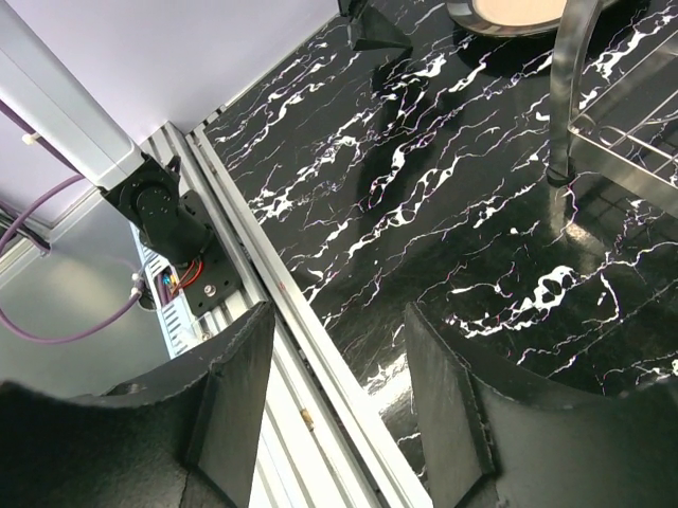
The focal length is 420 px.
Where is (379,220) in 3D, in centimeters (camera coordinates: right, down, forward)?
(3.9, -4.0, 44.3)

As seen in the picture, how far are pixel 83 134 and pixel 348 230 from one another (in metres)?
0.267

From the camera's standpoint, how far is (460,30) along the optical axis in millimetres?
522

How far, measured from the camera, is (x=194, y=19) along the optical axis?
2.104 ft

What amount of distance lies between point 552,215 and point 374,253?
16.9 centimetres

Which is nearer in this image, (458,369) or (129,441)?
(129,441)

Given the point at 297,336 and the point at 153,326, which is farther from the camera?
the point at 153,326

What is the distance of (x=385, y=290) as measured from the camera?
0.404m

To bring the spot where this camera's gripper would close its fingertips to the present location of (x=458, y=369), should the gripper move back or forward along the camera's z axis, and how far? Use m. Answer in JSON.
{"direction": "back", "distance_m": 0.064}

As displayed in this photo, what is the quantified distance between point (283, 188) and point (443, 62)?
25.2cm

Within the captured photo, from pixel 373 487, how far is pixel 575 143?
317 millimetres

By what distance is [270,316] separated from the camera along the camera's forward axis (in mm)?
143

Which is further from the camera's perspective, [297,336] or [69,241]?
[69,241]

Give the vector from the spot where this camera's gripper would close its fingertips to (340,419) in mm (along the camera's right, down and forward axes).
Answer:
(-1, 123, 218)

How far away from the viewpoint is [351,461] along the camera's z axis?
0.345 meters

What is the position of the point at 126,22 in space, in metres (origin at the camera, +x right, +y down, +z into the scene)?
(-0.319, -0.348, 0.604)

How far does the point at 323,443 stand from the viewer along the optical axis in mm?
362

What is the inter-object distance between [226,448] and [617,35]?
1.733ft

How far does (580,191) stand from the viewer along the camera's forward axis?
0.367m

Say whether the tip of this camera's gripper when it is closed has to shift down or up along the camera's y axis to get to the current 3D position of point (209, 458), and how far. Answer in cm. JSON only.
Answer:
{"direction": "down", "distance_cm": 1.9}

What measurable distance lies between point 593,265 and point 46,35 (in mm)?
732

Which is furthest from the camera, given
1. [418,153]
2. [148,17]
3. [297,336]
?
[148,17]

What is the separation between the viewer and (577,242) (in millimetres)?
348

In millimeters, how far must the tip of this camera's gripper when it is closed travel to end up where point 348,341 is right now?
254

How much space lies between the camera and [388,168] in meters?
0.470

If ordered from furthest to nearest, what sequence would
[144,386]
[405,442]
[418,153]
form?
[418,153] > [405,442] > [144,386]

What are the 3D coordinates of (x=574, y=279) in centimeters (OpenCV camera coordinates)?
(18.9, 1.7, 33.6)
